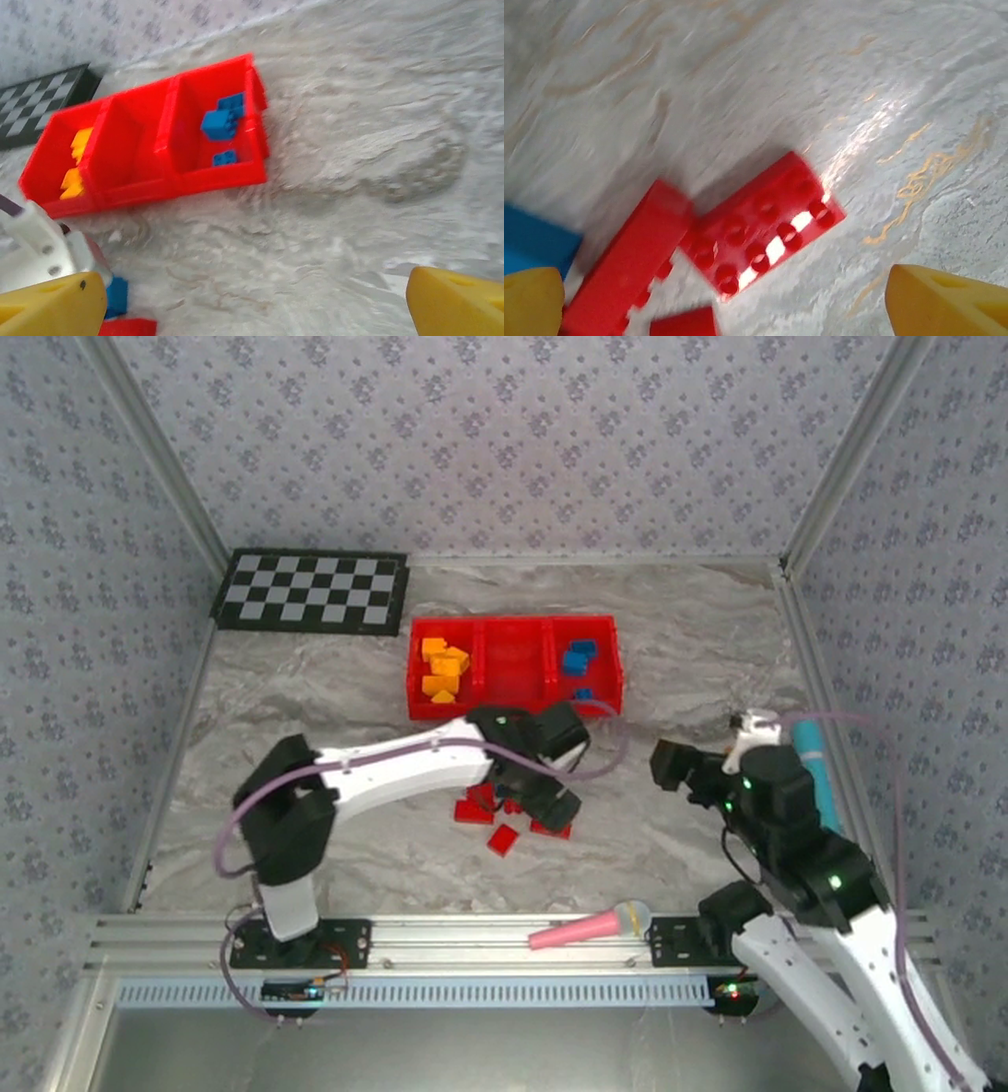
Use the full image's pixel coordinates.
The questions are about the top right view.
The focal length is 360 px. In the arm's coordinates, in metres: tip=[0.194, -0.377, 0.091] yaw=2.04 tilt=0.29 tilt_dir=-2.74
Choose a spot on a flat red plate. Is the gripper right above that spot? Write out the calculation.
Flat red plate: at (764, 225)
Going straight down, the gripper lands at: (719, 215)
Offset right in the image ≈ 0.017 m
Offset up in the image ≈ -0.003 m
Image right, in the arm's axes = (cos(yaw), sin(yaw)) = (cos(2.04), sin(2.04)) = (-0.452, 0.892)
Image up, in the arm's axes = (-sin(yaw), cos(yaw)) = (-0.892, -0.452)
Move = offset right * image right + offset up * image up = 0.017 * (-0.452, 0.892) + (-0.003) * (-0.892, -0.452) = (-0.005, 0.017) m
New position = tip + move = (0.194, -0.377) + (-0.005, 0.017) = (0.189, -0.360) m
Length of the move = sqrt((-0.005)^2 + 0.017^2) = 0.018 m
Lined up (within 0.02 m)? 0.018 < 0.02, so yes
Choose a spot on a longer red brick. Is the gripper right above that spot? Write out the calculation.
Longer red brick: at (626, 270)
Going straight down, the gripper lands at: (719, 215)
Offset right in the image ≈ -0.036 m
Offset up in the image ≈ -0.016 m
Image right, in the arm's axes = (cos(yaw), sin(yaw)) = (cos(2.04), sin(2.04)) = (-0.452, 0.892)
Image up, in the arm's axes = (-sin(yaw), cos(yaw)) = (-0.892, -0.452)
Move = offset right * image right + offset up * image up = -0.036 * (-0.452, 0.892) + (-0.016) * (-0.892, -0.452) = (0.031, -0.025) m
New position = tip + move = (0.194, -0.377) + (0.031, -0.025) = (0.225, -0.402) m
Length of the move = sqrt(0.031^2 + (-0.025)^2) = 0.040 m
Lined up (within 0.02 m)? 0.040 >= 0.02, so no
